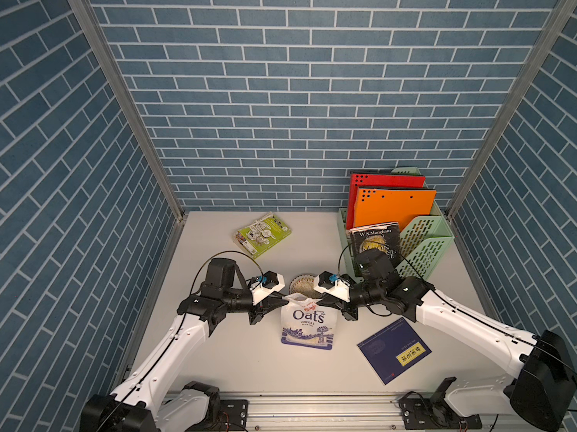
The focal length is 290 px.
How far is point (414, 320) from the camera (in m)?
0.577
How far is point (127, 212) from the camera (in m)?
0.903
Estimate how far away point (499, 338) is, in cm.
46.2
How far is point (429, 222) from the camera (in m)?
0.867
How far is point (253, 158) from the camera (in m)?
1.061
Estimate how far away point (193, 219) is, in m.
1.216
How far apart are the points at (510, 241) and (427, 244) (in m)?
0.334
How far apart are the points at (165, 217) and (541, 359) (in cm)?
122.2
